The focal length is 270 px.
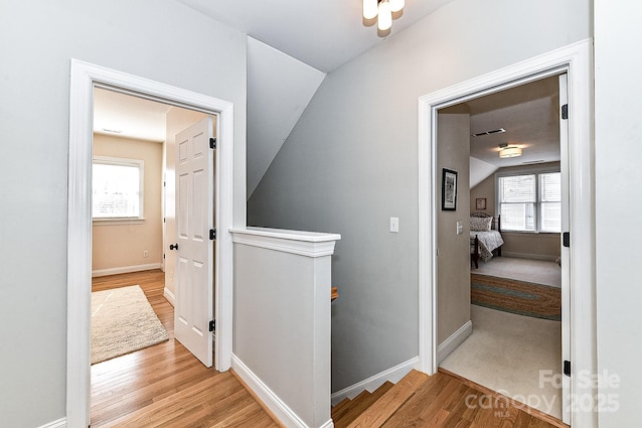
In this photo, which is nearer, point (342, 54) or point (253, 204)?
point (342, 54)

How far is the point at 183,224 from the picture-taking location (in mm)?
2612

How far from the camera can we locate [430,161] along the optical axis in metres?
2.02

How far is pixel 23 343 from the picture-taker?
1.40 m

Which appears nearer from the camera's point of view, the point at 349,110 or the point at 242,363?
the point at 242,363

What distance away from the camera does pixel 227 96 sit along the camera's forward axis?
2190 mm

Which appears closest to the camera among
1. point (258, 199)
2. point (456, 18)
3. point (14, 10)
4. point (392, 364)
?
point (14, 10)

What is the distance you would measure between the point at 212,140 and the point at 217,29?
33.9 inches

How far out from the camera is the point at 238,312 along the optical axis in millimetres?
2096

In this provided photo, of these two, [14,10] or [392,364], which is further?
[392,364]

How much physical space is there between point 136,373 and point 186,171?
1750 millimetres

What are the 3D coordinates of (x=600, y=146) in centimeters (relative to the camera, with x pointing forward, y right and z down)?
(122, 128, -31)

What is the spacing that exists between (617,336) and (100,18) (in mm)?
3196

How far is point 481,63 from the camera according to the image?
1746 millimetres

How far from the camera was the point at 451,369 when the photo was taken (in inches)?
86.2

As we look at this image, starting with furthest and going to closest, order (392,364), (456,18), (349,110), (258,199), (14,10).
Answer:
(258,199) > (349,110) > (392,364) > (456,18) > (14,10)

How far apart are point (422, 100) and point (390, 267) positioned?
1.35m

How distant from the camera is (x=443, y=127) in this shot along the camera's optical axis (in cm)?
251

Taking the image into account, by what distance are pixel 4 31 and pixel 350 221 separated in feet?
8.26

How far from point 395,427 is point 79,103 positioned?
263 centimetres

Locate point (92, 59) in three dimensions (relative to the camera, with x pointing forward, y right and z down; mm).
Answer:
(1608, -1374, -925)

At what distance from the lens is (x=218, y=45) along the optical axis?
2.14 metres

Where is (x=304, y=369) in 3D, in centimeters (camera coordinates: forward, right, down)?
(148, -9, 86)
